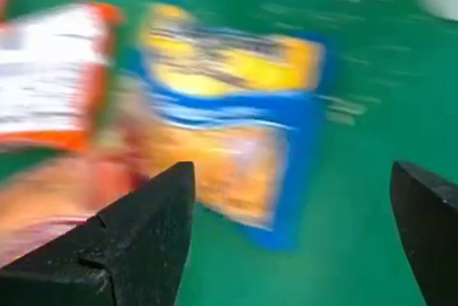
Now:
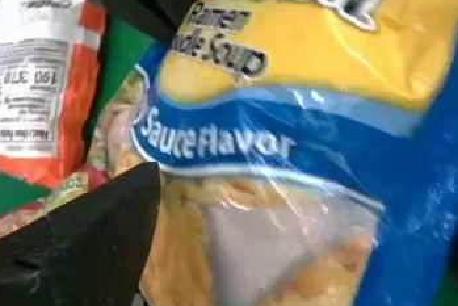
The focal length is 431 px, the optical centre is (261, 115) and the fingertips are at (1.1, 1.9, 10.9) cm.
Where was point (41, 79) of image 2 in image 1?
[68, 82]
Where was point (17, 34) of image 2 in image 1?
[49, 54]
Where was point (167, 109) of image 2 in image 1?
[188, 99]
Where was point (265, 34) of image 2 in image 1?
[243, 69]
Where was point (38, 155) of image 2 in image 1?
[72, 129]
